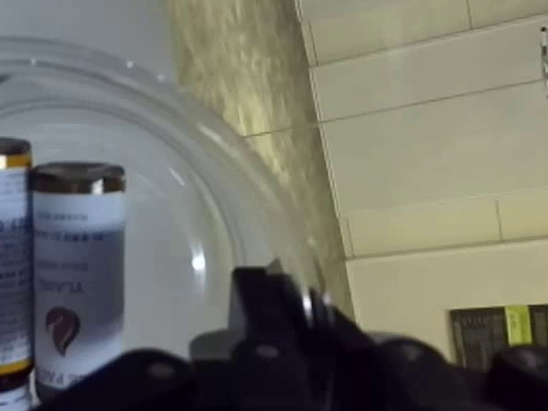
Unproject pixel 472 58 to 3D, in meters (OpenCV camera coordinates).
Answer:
(1.087, -0.822, 4.569)

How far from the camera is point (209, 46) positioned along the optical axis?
3.398 m

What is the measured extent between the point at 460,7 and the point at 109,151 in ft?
14.770

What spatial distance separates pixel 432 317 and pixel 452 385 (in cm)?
493.0

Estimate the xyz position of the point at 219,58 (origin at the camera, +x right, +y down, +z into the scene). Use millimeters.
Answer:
(-257, -669, 3492)

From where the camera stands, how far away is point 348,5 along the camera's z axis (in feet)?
14.948

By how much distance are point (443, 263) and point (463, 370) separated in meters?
4.806

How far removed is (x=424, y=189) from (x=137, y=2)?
13.147 ft

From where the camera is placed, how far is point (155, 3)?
951 millimetres

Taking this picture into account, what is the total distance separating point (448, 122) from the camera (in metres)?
4.671

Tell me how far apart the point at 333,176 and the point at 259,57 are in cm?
107.5

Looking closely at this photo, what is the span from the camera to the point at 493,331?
15.962 ft

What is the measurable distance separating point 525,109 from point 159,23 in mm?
3955

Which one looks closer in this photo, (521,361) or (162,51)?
(521,361)

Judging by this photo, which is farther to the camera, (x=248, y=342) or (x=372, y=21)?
(x=372, y=21)

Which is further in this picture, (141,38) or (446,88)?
(446,88)

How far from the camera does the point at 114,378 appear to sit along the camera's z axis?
0.114 meters

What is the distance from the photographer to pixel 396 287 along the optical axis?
16.127ft

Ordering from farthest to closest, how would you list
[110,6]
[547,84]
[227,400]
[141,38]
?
[547,84]
[141,38]
[110,6]
[227,400]

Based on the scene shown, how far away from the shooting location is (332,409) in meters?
0.125

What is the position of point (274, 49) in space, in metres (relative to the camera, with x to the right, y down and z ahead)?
(-0.014, -0.873, 4.346)

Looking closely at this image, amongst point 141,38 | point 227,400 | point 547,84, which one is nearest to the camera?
point 227,400

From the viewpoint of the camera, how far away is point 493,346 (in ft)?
16.035
